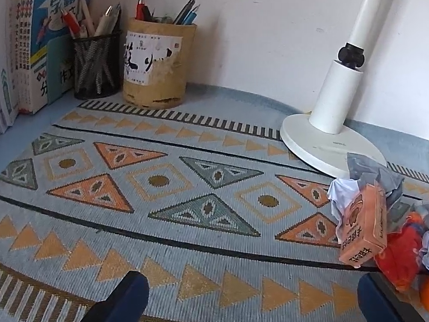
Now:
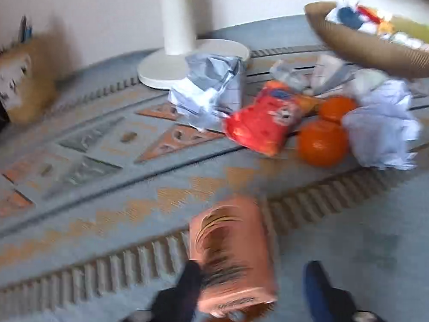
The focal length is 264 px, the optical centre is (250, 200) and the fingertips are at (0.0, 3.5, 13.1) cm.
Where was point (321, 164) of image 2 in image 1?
out of view
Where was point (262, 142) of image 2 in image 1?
[399, 276]
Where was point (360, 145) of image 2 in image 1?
out of view
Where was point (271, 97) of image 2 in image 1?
[415, 232]
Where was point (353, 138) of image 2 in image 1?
out of view
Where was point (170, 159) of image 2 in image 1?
[311, 252]
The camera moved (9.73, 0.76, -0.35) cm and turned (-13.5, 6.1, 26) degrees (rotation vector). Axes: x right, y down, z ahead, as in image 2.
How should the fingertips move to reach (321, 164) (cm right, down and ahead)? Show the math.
In image 1: out of view, so can't triangulate
Depth by eye: about 19.5 cm
Right of the camera: about 5.4 cm
Down from the camera: about -2.7 cm
From the fingertips = (right, down, depth) - fingertips = (5.4, -2.7, 19.5) - (0.0, 3.5, 13.1) = (5.4, -6.2, 6.4) cm
If I closed now, would that point be between the fingertips? no
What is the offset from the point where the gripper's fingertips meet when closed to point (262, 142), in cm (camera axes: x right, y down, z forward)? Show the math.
In image 1: (399, 276)
Lens distortion: too large to triangulate
Depth by eye: about 20.3 cm
Right of the camera = (x - centre x) * depth / focal length = (262 - 250) * 20.3 / 264 = 0.9 cm
Down from the camera = (y - centre y) * depth / focal length = (142 - 200) * 20.3 / 264 = -4.5 cm
From the fingertips = (right, down, depth) - fingertips = (0.9, -4.5, 20.3) - (0.0, 3.5, 13.1) = (0.9, -8.0, 7.2) cm
If I closed now, would that point be between the fingertips? no
